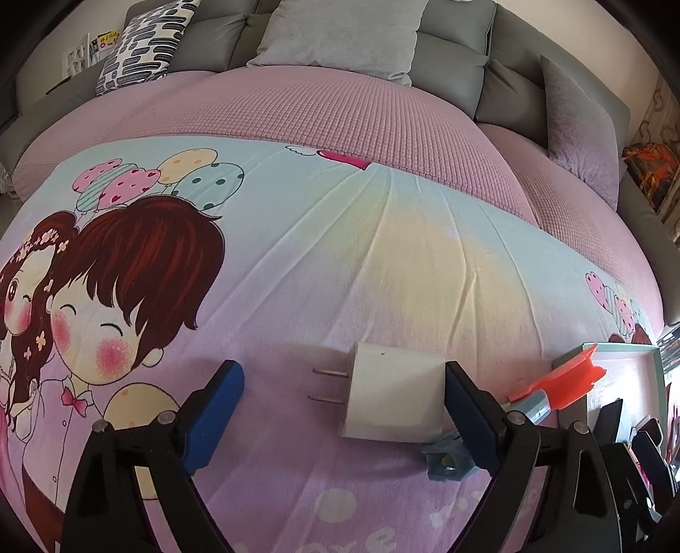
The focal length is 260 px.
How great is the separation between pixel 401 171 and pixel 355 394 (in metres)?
0.21

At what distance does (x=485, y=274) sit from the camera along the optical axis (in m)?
0.17

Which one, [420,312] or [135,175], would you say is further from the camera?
[135,175]

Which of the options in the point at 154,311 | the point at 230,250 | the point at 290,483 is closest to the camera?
the point at 290,483

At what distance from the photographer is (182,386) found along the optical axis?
0.10m

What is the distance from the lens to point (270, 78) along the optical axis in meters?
0.35

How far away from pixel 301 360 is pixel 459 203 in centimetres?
19.5

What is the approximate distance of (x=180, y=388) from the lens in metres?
0.10

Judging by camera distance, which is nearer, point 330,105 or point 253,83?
point 330,105

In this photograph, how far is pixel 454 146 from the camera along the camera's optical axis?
11.72 inches

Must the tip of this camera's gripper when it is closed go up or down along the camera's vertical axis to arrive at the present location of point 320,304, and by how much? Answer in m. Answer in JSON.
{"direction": "up", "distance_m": 0.029}

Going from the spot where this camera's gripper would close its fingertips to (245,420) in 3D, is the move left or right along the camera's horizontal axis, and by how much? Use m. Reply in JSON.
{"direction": "left", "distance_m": 0.041}

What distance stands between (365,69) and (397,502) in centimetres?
70.5

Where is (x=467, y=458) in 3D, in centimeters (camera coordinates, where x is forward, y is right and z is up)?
(8.0, 5.2, -6.7)

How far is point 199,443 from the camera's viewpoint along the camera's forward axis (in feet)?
0.21

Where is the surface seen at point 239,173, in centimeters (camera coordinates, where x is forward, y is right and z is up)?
(18.1, -7.9, 9.5)

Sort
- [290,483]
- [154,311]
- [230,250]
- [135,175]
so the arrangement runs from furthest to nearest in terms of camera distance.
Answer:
[135,175] → [230,250] → [154,311] → [290,483]

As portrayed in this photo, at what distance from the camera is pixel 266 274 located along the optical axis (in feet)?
0.46

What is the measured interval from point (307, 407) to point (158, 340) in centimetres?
8.3

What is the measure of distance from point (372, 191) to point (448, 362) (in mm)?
142

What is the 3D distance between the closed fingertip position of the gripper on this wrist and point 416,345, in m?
0.04

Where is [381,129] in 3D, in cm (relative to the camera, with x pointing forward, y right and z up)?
(27.8, 5.3, 20.4)

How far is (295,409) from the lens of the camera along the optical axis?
4.25 inches

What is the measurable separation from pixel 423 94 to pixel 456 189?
42.4 cm

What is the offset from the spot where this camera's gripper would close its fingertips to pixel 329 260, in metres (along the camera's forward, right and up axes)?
(0.020, -0.005, 0.053)

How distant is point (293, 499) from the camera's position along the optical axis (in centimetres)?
8.7

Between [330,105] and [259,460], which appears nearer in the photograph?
[259,460]
